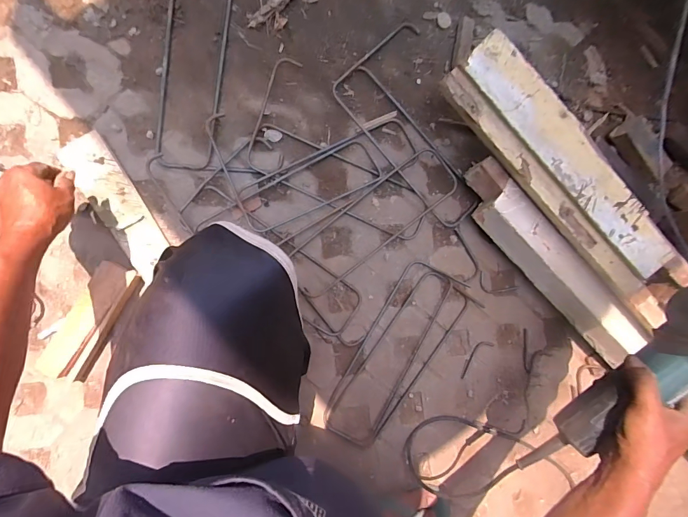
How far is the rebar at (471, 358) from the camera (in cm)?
70.9
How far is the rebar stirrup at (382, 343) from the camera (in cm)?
67.9
